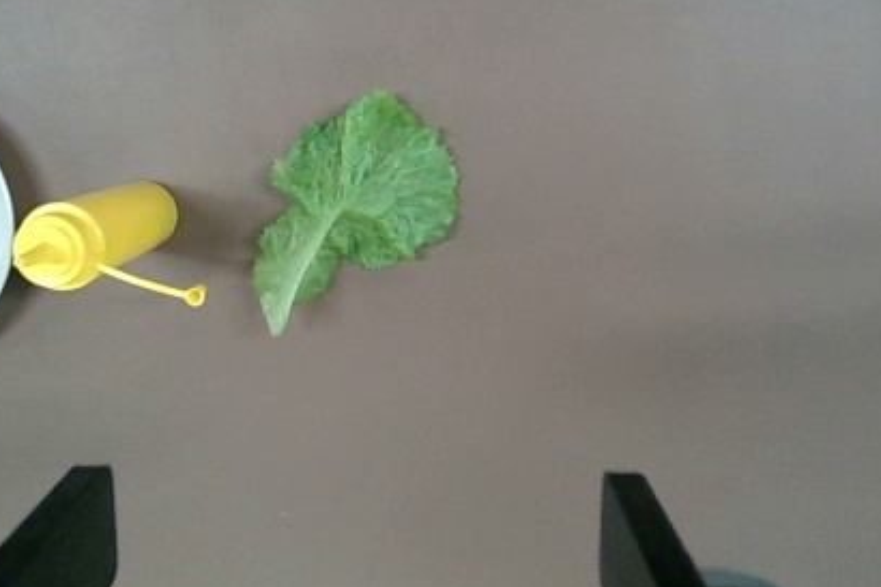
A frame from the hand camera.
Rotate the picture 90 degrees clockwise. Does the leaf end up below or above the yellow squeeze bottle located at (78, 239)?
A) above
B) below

B

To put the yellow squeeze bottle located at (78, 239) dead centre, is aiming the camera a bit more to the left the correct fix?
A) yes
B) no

A

